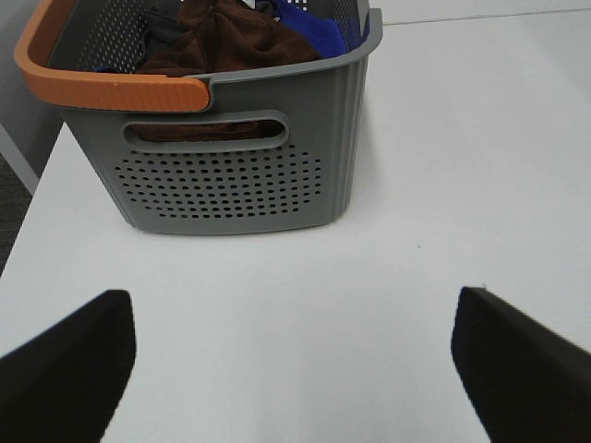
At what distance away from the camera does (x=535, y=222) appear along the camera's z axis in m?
0.45

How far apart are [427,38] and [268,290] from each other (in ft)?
1.53

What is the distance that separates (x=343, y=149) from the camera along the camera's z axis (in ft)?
1.23

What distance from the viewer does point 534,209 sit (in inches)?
17.94

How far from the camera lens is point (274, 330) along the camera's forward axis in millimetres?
383

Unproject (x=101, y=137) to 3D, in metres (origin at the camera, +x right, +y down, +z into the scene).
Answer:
(-0.145, -0.048, 0.345)

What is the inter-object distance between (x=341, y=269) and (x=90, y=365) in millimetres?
336

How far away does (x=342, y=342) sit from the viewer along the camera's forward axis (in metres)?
0.37

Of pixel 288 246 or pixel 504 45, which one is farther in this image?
pixel 504 45

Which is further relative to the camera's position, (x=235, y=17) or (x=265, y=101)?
(x=235, y=17)

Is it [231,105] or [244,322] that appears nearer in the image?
[231,105]

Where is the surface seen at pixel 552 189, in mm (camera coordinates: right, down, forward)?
(265, -12, 472)

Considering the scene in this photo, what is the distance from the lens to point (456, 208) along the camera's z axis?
0.46 meters

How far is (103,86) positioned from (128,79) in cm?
1.7

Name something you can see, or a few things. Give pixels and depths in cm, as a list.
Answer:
- dark brown towel [226, 42]: 42.8 cm
- grey perforated basket [232, 174]: 37.1 cm

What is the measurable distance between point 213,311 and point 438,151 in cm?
30.2

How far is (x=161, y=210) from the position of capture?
1.360 feet

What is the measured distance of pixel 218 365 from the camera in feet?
1.20
